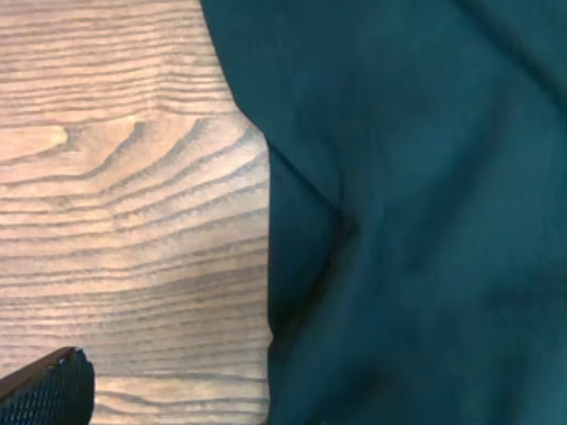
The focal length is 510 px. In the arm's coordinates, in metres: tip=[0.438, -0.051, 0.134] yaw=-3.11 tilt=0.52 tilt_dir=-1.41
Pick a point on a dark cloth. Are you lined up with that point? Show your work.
Dark cloth: at (533, 85)
Where the gripper would land: (354, 290)
Gap right in the image ≈ 0.080 m
Gap up in the image ≈ 0.094 m
Image right, in the arm's axes = (cos(yaw), sin(yaw)) = (cos(-3.11), sin(-3.11)) = (-1.000, -0.032)
Image up, in the arm's axes = (-sin(yaw), cos(yaw)) = (0.032, -1.000)
Move = gap right × image right + gap up × image up = 0.080 × (-1.000, -0.032) + 0.094 × (0.032, -1.000) = (-0.077, -0.097) m
New position = tip + move = (0.438, -0.051) + (-0.077, -0.097) = (0.361, -0.148) m
Length of the move = √((-0.077)² + (-0.097)²) = 0.124 m
Lined up (within 0.02 m)? 0.124 ≥ 0.02, so no
